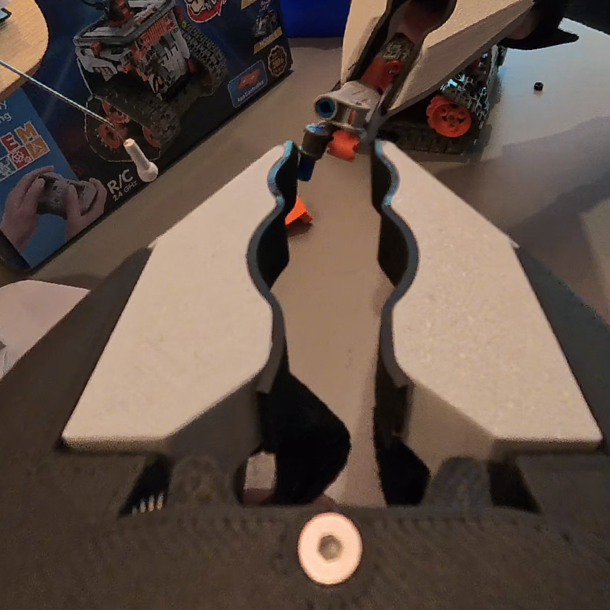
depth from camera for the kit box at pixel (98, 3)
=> 12.3 in
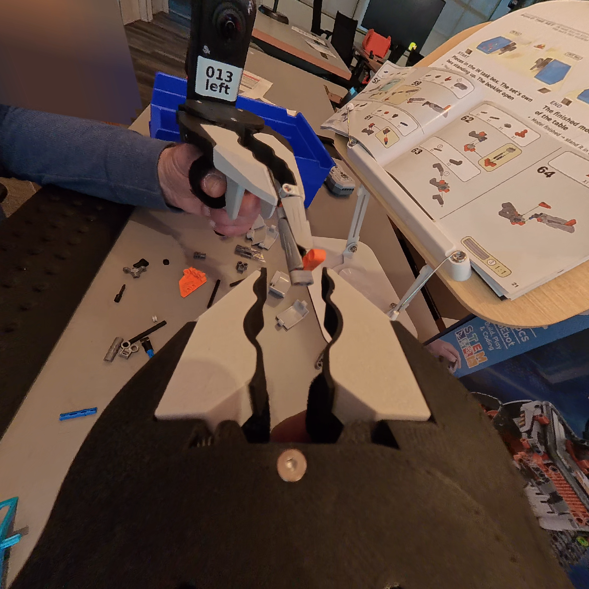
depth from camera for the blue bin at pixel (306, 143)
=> 20.4 in
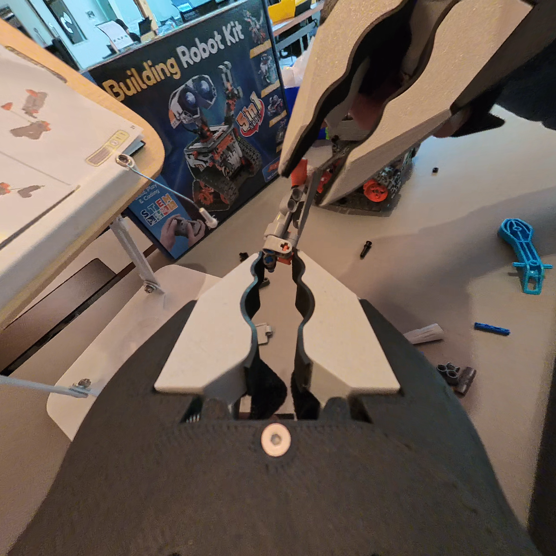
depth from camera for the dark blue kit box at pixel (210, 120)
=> 12.8 in
